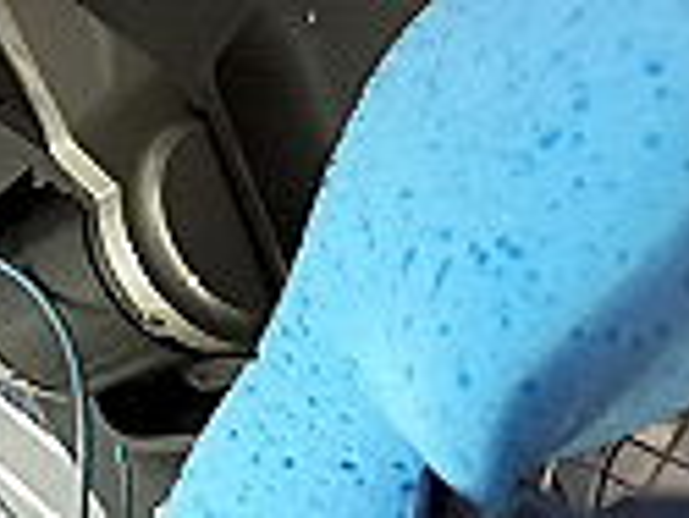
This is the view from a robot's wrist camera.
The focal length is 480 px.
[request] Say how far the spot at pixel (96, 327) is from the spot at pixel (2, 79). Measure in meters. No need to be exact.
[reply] ~0.11 m.
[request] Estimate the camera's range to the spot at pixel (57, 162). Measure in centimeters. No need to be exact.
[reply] ~20 cm.
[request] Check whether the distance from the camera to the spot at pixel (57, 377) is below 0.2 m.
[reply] No.
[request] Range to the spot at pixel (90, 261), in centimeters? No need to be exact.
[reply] ~22 cm.
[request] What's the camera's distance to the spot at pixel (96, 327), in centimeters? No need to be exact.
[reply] ~23 cm.
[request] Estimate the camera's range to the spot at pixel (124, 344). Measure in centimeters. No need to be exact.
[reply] ~24 cm.
